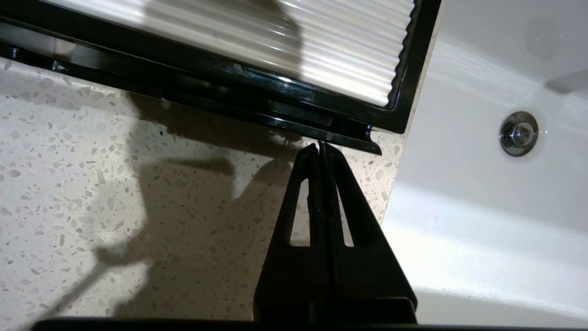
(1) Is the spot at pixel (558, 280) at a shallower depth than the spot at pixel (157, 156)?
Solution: No.
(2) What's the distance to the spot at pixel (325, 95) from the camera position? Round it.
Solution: 12 cm.
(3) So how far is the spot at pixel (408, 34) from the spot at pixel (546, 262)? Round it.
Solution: 45 cm.
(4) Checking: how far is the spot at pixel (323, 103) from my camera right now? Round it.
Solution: 12 cm.
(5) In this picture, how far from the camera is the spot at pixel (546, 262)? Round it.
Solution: 40 cm.
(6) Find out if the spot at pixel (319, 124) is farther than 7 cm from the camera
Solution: Yes.
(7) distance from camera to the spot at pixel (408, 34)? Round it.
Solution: 12 cm.
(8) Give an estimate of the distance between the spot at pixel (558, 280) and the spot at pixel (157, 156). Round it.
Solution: 53 cm.
